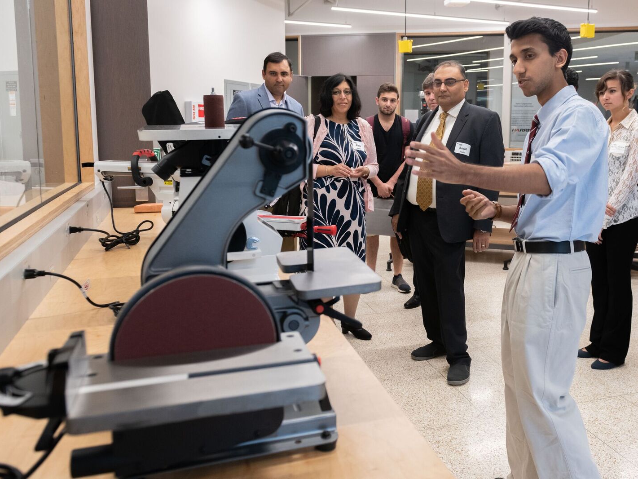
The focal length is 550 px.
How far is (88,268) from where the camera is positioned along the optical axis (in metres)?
2.22

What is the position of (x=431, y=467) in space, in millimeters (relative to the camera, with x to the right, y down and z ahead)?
(189, 385, 922)

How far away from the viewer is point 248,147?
866 millimetres

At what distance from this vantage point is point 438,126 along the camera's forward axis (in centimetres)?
293

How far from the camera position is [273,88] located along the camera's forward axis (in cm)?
341

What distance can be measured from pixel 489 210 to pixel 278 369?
1366 mm

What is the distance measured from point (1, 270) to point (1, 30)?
4.02 feet

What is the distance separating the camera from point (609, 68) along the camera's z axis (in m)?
8.91

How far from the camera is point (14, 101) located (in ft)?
7.92

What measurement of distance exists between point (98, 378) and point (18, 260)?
1062 mm

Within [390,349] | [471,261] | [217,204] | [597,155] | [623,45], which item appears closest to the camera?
[217,204]

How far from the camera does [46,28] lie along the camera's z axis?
314 cm

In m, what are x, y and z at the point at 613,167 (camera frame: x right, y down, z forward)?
(1.66, -0.40, 3.06)

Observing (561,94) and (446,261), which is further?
(446,261)

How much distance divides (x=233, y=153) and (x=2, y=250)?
0.99m

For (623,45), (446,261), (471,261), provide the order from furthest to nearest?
(623,45) > (471,261) > (446,261)

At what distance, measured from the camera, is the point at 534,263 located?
5.51ft

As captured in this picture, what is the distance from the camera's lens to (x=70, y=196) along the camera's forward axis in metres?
2.86

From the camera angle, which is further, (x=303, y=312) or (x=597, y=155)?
(x=597, y=155)

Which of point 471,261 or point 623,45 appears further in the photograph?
point 623,45

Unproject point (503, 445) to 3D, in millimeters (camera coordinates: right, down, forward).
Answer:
(776, 864, 2297)

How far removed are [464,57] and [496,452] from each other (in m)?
8.55

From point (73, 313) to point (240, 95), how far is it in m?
2.05
